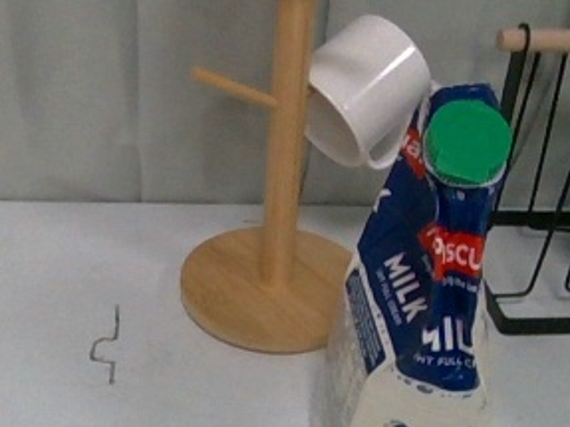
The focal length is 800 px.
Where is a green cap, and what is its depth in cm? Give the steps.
Pixel: (467, 132)
Endpoints: (426, 142), (509, 142)
Size in pixels = 509 - 426 = 83 px
Physical size ≈ 3.0 cm
Distance from the camera = focal length * physical size / size in pixels = 800 * 3.0 / 83 = 28.9 cm
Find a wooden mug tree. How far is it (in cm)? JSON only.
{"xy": [259, 284], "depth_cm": 51.8}
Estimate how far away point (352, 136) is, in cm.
46.3
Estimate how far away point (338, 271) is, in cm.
53.3
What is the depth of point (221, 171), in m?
0.601
